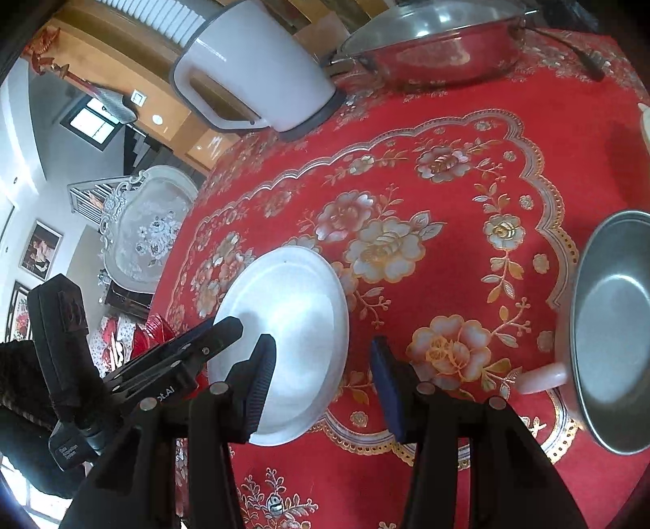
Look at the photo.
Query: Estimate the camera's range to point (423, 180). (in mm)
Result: 177 millimetres
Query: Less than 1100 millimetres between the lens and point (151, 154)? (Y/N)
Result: N
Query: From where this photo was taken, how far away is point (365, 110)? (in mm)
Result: 273 millimetres
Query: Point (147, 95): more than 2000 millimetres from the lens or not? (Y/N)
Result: N
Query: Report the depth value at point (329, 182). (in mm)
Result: 250 millimetres
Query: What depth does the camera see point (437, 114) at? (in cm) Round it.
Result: 19 centimetres
